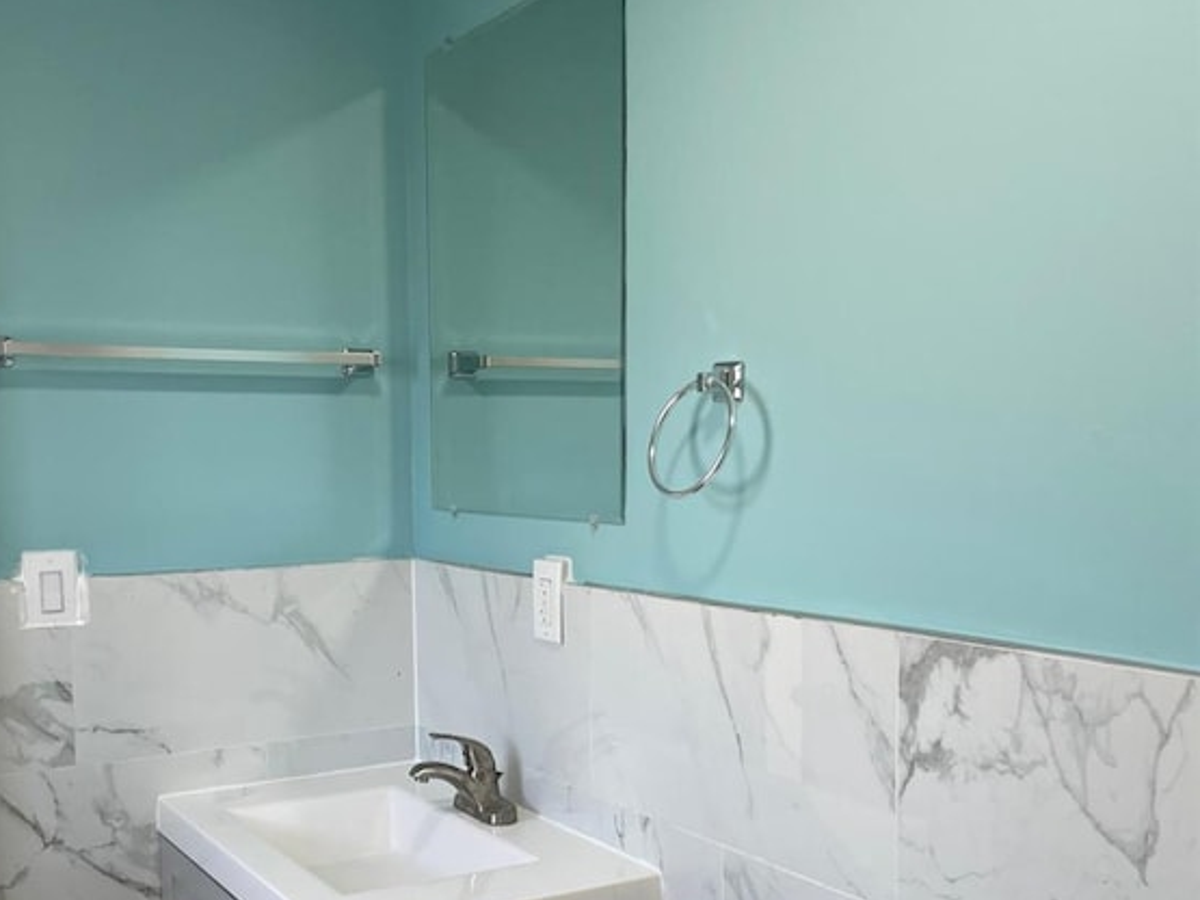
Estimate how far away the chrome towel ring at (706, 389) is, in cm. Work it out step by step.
Endpoints: (718, 361), (677, 500)
Physical size ~ 17.8 cm
Size in pixels = sqrt((718 - 677)**2 + (500 - 361)**2) = 145 px
Focal length ~ 1370 px
Distance from the camera = focal length * physical size / size in pixels = 1370 * 17.8 / 145 = 168.2 cm
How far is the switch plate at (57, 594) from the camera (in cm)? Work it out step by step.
Endpoints: (52, 550), (52, 628)
Physical size ~ 12.4 cm
Size in pixels = 628 - 550 = 78 px
Distance from the camera = focal length * physical size / size in pixels = 1370 * 12.4 / 78 = 217.8 cm
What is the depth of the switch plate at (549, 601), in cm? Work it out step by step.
Endpoints: (552, 556), (548, 644)
Physical size ~ 13.0 cm
Size in pixels = sqrt((552 - 548)**2 + (644 - 556)**2) = 88 px
Distance from the camera = focal length * physical size / size in pixels = 1370 * 13.0 / 88 = 202.4 cm
